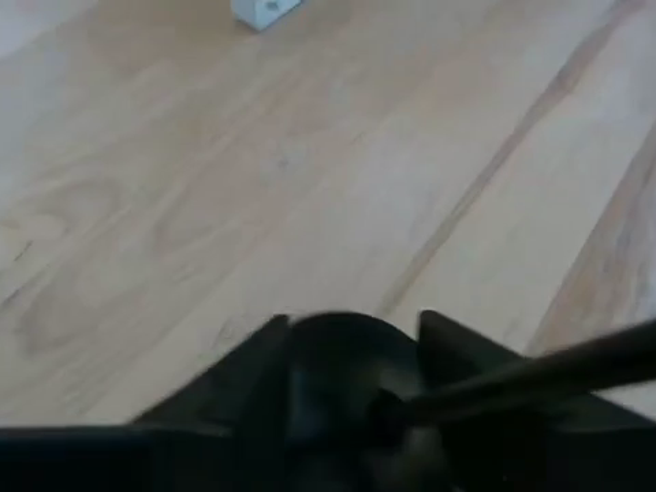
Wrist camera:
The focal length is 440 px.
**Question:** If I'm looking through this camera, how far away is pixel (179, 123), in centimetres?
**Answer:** 17.5 centimetres.

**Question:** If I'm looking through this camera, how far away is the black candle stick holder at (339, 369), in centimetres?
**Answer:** 12.4 centimetres.

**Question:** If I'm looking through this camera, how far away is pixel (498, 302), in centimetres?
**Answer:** 15.2 centimetres.

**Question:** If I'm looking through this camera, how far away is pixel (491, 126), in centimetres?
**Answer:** 18.7 centimetres.

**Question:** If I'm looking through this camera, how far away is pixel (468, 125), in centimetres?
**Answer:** 18.6 centimetres.

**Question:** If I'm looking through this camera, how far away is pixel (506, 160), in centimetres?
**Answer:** 18.0 centimetres.

